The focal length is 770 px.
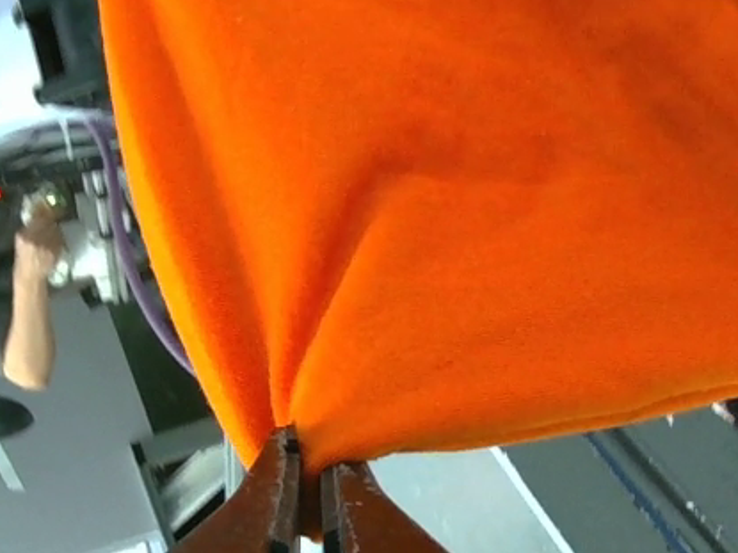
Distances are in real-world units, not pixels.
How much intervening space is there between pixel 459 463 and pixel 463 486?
0.014 metres

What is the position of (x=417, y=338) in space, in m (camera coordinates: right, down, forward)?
(0.009, 0.012, 0.145)

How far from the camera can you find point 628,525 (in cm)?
31.2

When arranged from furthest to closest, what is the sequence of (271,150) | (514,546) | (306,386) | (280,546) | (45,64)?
(45,64), (514,546), (271,150), (306,386), (280,546)

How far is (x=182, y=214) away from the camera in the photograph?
164mm

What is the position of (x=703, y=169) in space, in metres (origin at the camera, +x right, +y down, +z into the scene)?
(0.082, -0.026, 0.198)

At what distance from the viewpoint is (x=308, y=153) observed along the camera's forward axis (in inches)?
6.77

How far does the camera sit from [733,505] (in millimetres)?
263

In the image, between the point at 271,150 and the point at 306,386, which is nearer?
the point at 306,386

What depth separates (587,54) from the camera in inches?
8.44

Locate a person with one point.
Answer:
[24,303]

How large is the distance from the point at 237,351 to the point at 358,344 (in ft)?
0.083

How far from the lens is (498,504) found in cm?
40.2

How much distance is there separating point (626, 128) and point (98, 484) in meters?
2.317

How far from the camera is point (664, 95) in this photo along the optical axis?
208 millimetres

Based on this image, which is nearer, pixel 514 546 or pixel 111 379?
pixel 514 546

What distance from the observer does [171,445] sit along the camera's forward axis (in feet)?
7.718

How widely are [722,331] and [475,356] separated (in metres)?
0.057
